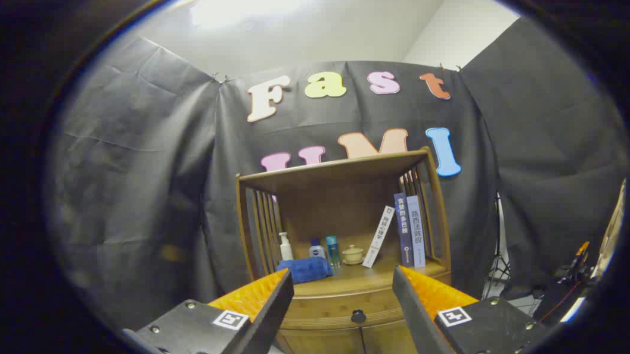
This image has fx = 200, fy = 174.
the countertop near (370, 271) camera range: 55 cm
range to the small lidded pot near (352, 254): 67 cm
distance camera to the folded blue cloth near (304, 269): 55 cm
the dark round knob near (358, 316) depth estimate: 37 cm
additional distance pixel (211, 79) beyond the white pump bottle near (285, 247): 30 cm
